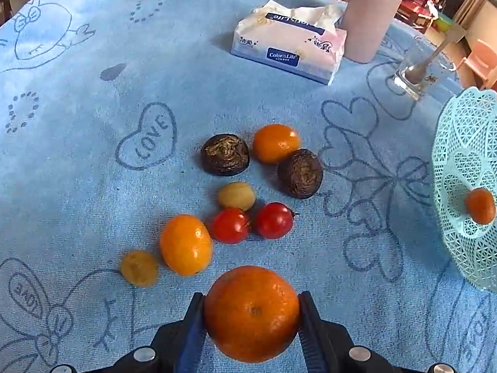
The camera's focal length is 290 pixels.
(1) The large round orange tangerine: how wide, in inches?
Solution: 1.5
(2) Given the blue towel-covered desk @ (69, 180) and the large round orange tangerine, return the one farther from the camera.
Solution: blue towel-covered desk
